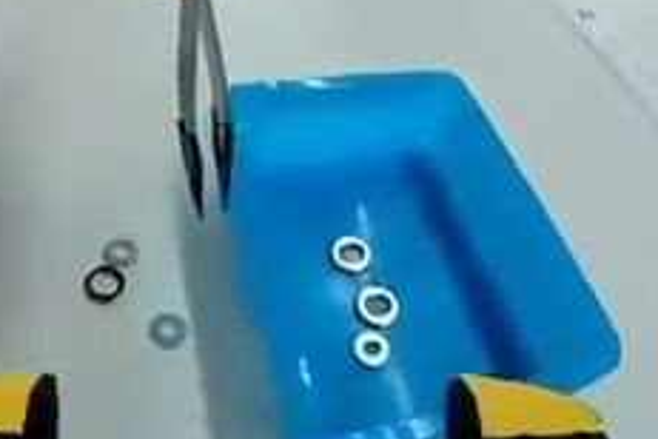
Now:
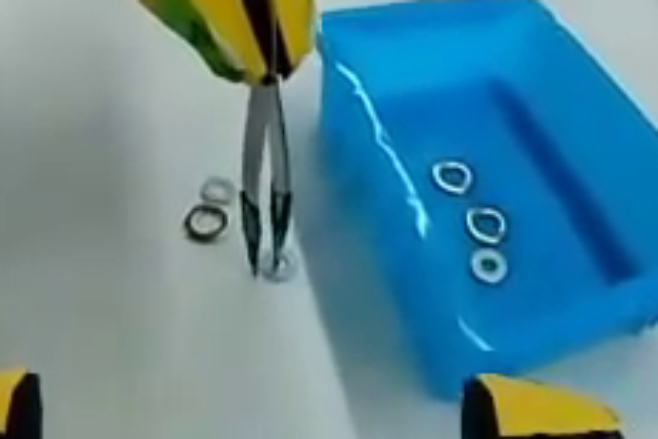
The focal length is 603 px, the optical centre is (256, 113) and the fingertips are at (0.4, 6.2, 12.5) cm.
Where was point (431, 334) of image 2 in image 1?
[298, 420]
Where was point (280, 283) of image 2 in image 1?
[170, 351]
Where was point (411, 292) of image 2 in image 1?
[290, 370]
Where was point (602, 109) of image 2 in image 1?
[509, 200]
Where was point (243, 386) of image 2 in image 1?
out of view
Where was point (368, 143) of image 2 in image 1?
[273, 215]
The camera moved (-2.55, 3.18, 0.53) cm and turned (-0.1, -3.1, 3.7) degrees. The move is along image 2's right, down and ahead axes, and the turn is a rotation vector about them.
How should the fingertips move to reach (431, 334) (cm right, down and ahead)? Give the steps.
In image 1: (298, 420)
Lens distortion: too large to triangulate
Estimated depth ≈ 18.0 cm
Right of the camera ≈ 5.7 cm
Down from the camera ≈ 7.2 cm
Offset = (right, down, depth) - fingertips = (5.7, 7.2, 18.0) - (0.4, 6.2, 12.5) = (5.3, 1.0, 5.5) cm
Would the fingertips close on that exact spot? no
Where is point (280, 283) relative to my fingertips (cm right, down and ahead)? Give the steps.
In image 1: (170, 351)
Lens distortion: too large to triangulate
Estimated depth ≈ 22.2 cm
Right of the camera ≈ 0.9 cm
Down from the camera ≈ 6.5 cm
Offset = (right, down, depth) - fingertips = (0.9, 6.5, 22.2) - (0.4, 6.2, 12.5) = (0.5, 0.3, 9.7) cm
Would the fingertips close on that exact spot? no
